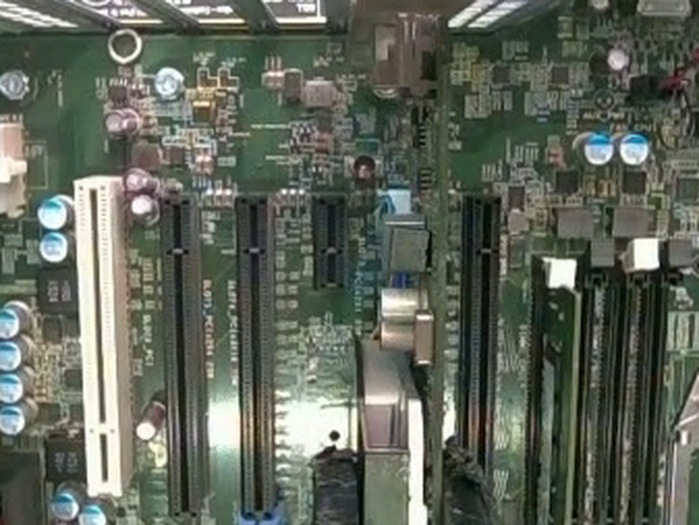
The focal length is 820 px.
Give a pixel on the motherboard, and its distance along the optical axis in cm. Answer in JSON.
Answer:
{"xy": [247, 111], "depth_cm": 21.9}

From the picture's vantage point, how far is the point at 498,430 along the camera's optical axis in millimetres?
234

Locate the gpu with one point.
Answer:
(388, 443)

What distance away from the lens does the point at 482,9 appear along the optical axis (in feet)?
0.540

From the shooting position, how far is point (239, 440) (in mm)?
234

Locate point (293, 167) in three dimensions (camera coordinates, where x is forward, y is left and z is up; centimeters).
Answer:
(22.2, 1.5, 2.6)

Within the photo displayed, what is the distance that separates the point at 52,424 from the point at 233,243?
74mm

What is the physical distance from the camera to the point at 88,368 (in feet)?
0.717

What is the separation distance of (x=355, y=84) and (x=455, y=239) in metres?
0.050

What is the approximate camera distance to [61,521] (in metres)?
0.233

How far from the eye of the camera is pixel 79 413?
0.233 meters

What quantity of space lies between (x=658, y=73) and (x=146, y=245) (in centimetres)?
14.7

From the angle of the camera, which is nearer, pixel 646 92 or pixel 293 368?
pixel 646 92

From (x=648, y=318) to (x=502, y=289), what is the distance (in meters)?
0.040

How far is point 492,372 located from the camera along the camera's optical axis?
0.228 m

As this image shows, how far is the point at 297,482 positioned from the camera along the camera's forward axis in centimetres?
23.9

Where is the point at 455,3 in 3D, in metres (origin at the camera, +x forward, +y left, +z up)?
(0.150, -0.020, 0.048)

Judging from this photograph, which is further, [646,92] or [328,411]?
[328,411]
